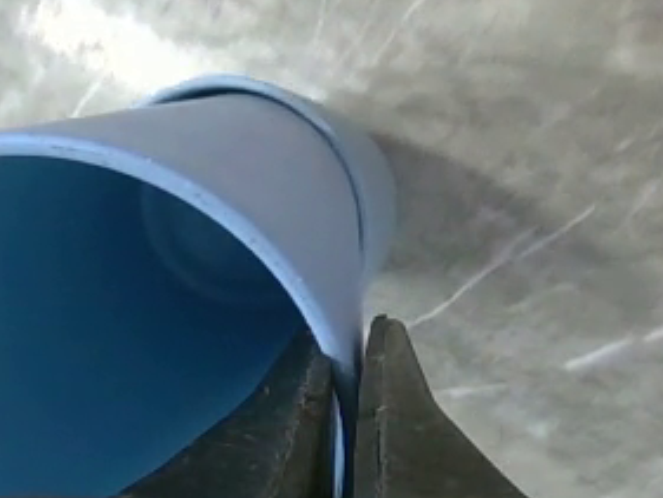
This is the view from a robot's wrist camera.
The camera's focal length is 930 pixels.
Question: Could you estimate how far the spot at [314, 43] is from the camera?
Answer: It's about 13.1 inches away.

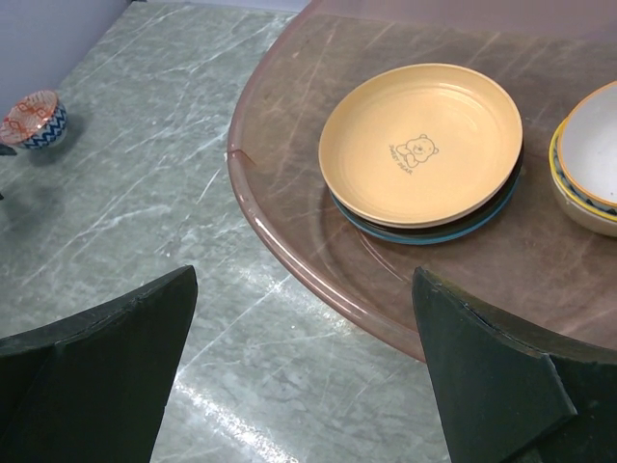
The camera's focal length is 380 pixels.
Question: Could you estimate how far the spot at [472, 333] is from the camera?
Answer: It's about 3.6 inches away.

